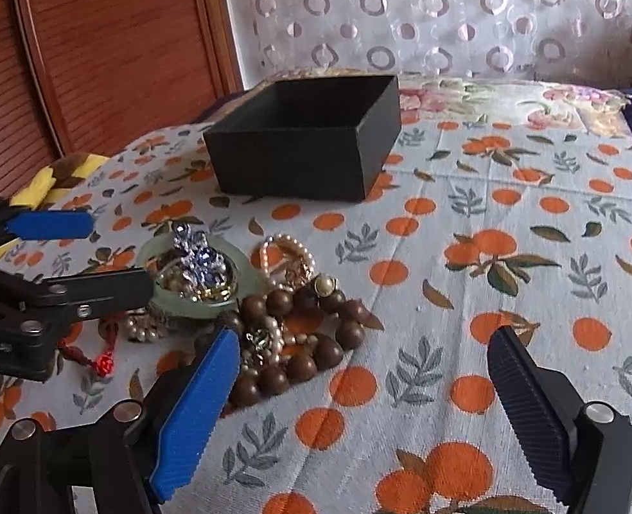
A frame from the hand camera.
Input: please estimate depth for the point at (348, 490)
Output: approximately 13.4 cm
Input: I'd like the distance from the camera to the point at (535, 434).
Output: approximately 7.2 cm
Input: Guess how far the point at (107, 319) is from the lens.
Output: approximately 23.3 cm
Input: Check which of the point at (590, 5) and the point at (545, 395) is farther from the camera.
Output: the point at (590, 5)
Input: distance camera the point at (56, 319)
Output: approximately 11.7 cm
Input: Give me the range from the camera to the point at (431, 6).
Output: approximately 168.5 cm
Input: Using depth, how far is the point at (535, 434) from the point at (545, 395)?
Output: approximately 0.9 cm
